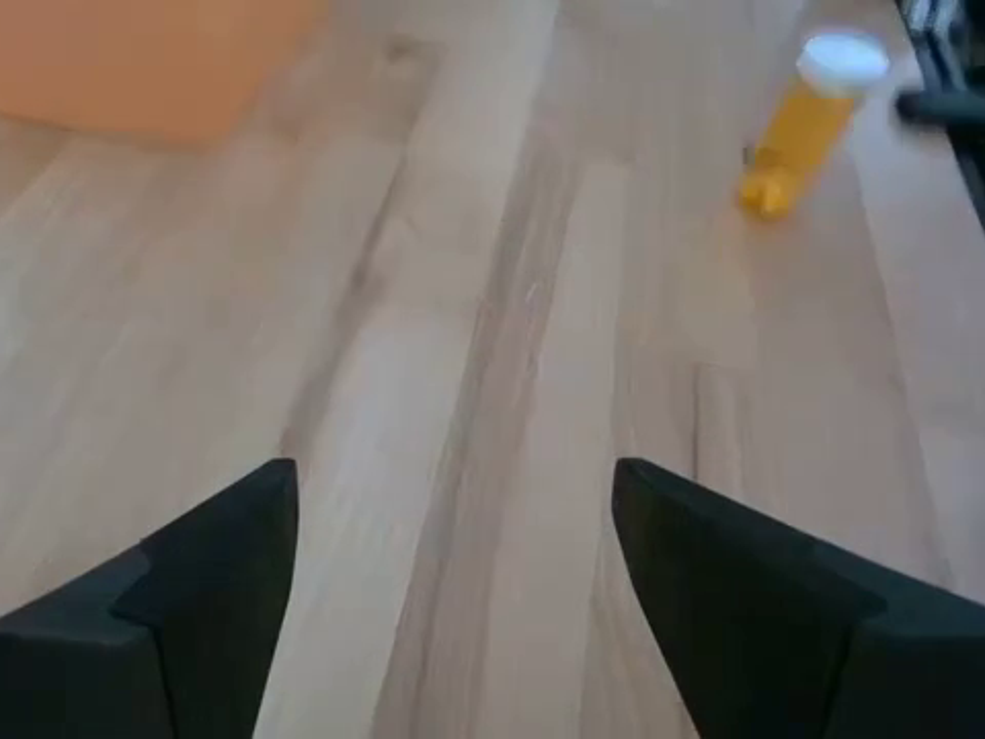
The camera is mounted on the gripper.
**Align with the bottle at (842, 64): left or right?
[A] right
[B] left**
A

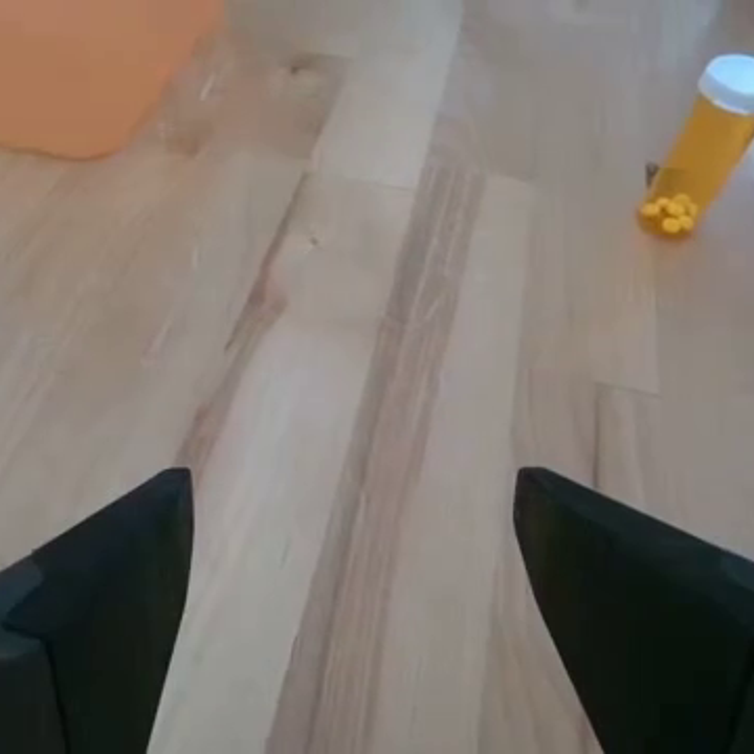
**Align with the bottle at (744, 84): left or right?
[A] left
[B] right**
B

